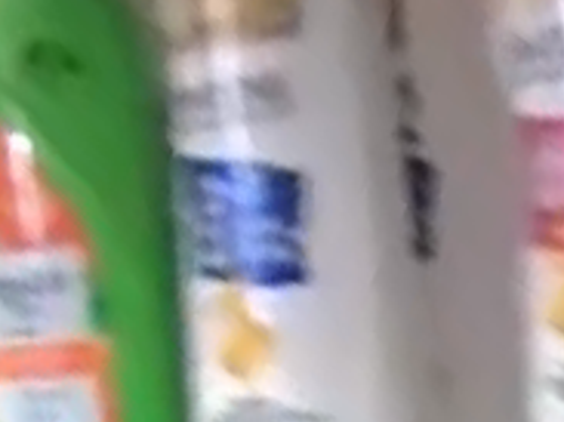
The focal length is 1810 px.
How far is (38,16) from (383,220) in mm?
101

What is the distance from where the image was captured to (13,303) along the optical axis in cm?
43.1

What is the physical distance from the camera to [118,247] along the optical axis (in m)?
0.431

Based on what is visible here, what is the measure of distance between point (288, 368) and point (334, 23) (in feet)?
0.252

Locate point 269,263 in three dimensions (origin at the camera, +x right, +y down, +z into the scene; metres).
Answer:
(-0.003, 0.012, 0.401)

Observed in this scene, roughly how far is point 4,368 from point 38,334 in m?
0.013

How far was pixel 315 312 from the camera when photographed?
392 mm

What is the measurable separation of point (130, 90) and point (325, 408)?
0.317 feet

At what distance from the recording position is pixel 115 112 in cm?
43.4

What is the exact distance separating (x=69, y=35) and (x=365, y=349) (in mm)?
111

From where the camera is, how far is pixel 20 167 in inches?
17.23

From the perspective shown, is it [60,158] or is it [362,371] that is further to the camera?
[60,158]

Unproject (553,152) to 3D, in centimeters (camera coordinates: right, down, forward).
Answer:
(5.4, -1.2, 35.9)

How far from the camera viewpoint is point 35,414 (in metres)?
0.425

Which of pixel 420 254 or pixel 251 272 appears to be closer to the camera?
pixel 251 272

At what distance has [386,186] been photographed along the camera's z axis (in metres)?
0.422

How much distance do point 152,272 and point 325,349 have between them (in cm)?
6.2

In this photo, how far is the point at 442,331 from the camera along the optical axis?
44.8cm

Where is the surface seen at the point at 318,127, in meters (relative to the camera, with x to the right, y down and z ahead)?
(0.008, -0.018, 0.399)

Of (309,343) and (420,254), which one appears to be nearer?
(309,343)

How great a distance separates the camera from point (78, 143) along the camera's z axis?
43.1 cm
